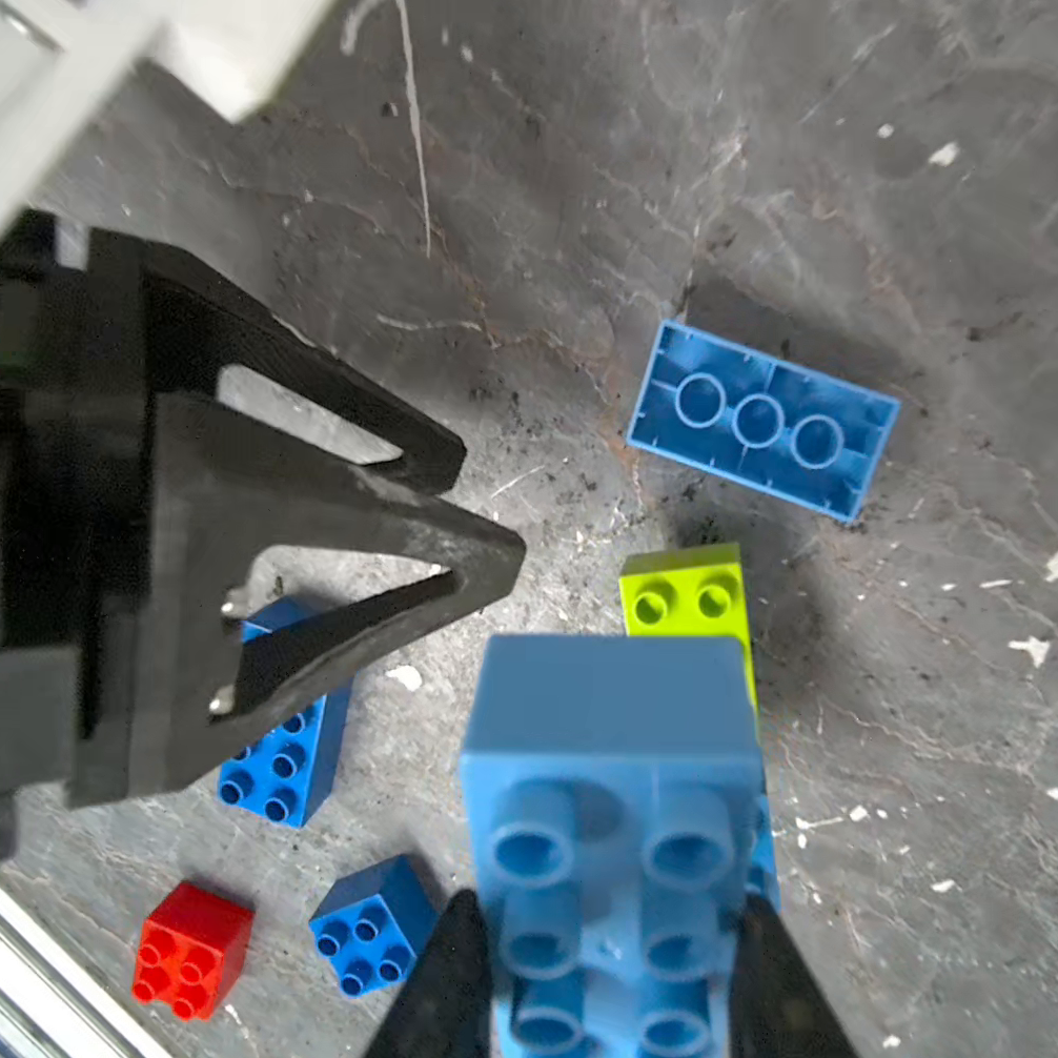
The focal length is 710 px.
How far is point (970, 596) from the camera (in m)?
0.210
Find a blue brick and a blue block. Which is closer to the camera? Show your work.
Blue brick: at (375, 916), depth: about 23.9 cm
Blue block: at (747, 416), depth: about 19.1 cm
Compare the depths: 19.1 < 23.9
Answer: blue block
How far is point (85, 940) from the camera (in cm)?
28.6
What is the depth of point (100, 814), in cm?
26.9
